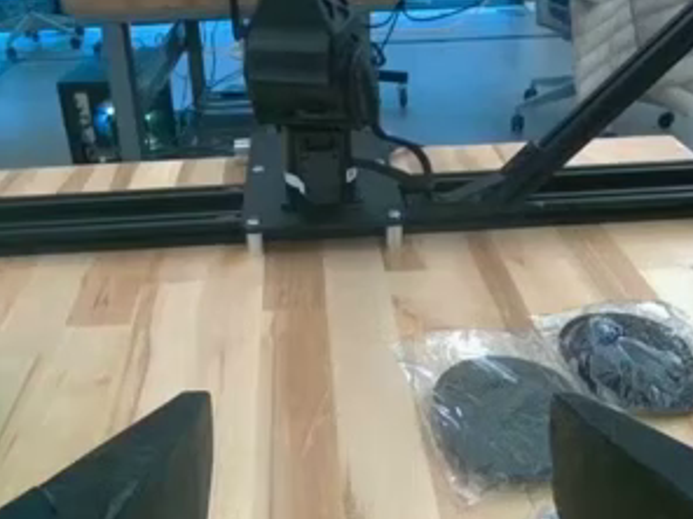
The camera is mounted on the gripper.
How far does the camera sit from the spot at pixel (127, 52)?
The depth of the spot at pixel (127, 52) is 189.0 cm.
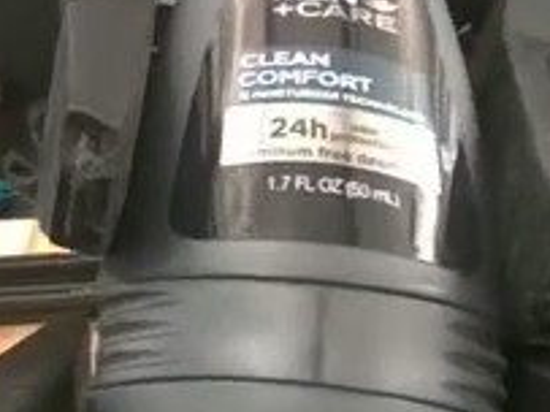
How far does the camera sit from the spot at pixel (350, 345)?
The depth of the spot at pixel (350, 345) is 8.3 cm.
